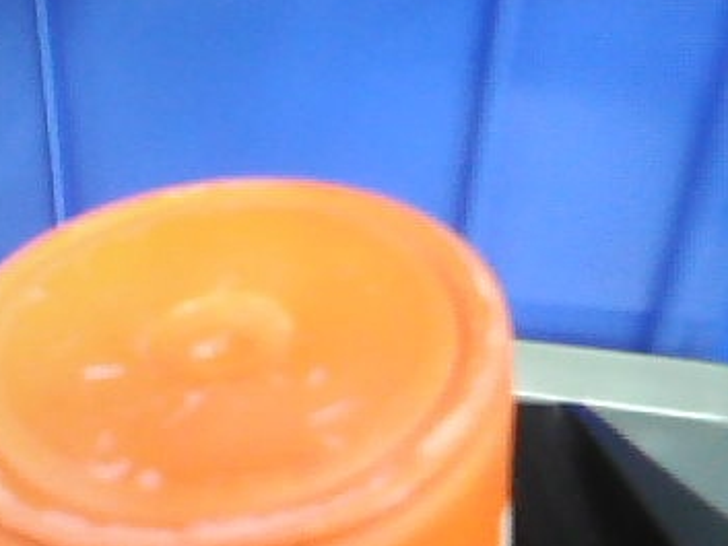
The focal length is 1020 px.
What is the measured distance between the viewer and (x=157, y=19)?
294mm

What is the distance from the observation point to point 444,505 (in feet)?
0.219

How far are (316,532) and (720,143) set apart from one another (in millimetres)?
274

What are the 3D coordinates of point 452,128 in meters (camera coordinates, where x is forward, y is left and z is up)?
(0.311, -0.027, 0.044)

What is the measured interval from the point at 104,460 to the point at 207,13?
23.9cm

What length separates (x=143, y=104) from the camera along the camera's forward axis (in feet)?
1.018

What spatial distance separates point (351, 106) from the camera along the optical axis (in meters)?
0.307

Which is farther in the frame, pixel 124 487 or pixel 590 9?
pixel 590 9

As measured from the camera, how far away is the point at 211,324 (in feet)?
0.271

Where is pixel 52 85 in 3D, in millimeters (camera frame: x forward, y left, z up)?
(307, 96, 58)

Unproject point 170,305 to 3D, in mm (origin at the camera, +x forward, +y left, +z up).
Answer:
(84, 16, -3)

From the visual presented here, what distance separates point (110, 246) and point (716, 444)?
0.935 feet

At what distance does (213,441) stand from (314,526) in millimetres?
11

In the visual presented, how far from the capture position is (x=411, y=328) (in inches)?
3.21

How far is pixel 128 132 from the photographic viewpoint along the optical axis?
31.7cm

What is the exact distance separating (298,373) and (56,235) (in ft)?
0.094

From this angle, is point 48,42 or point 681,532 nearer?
point 681,532

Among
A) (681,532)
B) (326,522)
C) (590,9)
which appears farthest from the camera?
(590,9)

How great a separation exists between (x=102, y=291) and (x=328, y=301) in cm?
1.9

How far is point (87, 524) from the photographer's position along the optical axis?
0.209 feet

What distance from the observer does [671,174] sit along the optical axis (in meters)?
0.318

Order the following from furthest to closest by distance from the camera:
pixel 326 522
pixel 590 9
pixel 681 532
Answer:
pixel 590 9 → pixel 681 532 → pixel 326 522

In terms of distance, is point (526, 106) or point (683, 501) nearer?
point (683, 501)
